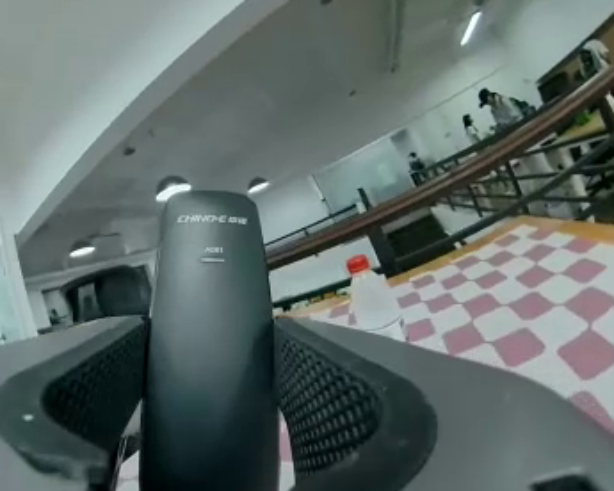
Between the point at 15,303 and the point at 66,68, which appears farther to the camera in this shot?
the point at 15,303

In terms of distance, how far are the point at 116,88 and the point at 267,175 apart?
15.490 feet

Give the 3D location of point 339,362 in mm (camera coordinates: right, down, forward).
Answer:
(11, 35, 85)

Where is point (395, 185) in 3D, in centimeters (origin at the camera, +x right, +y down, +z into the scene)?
(185.4, -115.1, 564.0)

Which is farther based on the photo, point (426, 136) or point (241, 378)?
point (426, 136)

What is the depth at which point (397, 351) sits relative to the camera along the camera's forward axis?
90 mm

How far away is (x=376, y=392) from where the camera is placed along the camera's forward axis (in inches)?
2.79

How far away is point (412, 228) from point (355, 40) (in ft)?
11.781

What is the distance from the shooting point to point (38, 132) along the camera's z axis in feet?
5.037

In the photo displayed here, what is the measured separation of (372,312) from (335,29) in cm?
384.4

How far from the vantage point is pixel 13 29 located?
74.3cm

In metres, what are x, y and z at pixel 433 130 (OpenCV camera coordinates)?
(2.585, -2.082, 5.098)

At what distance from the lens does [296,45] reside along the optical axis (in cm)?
293.6

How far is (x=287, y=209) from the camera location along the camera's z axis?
20.116ft

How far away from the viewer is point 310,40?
2.944 m

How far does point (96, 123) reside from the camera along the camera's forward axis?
4.321 ft

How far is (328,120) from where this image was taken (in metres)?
5.167

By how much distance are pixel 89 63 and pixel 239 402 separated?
7.800 feet

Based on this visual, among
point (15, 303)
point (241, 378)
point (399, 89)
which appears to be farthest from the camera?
point (399, 89)

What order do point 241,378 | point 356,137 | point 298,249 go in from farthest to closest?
point 356,137 > point 298,249 > point 241,378

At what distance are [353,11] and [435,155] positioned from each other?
10.543 feet

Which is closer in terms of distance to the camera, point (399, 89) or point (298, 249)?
point (298, 249)

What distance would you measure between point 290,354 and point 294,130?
5504mm
